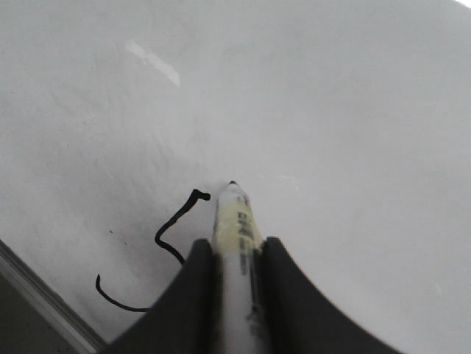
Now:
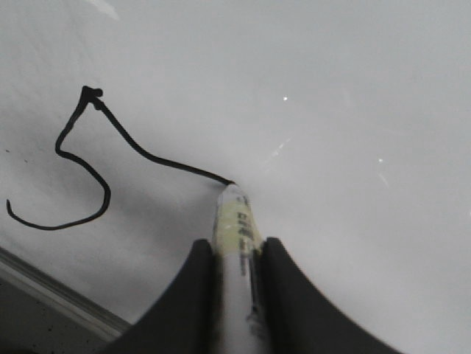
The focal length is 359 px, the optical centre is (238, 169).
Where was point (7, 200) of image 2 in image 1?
[98, 275]
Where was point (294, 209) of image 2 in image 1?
hidden
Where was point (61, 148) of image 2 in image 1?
[160, 238]
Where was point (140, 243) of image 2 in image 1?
hidden
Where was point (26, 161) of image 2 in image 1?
[125, 243]
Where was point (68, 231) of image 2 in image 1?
hidden
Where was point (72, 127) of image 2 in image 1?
[175, 221]
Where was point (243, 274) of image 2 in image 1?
moved
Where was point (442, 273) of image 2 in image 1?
out of view
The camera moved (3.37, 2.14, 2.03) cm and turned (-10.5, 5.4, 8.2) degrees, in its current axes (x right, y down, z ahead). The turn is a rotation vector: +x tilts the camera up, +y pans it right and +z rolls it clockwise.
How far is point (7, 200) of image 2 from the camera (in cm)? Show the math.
In image 1: (98, 275)
Lens distortion: small
Corrected for the turn = (98, 275) rotated by (10.5, -5.4, -8.2) degrees = (76, 230)
Shift in x = 76 − 7 = 69 px
Pixels from centre = 76 − 238 = -162 px
Depth = (focal length × move right − pixels from centre × move ahead) / shift = (359 × 3.37 − (-162) × 2.03) / 69 = (1209.83 − (-328.86)) / 69 = 1538.69 / 69 = 22.3 cm
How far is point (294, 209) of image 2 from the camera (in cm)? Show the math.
In image 1: hidden, so can't triangulate
Depth by eye ≈ 18.8 cm
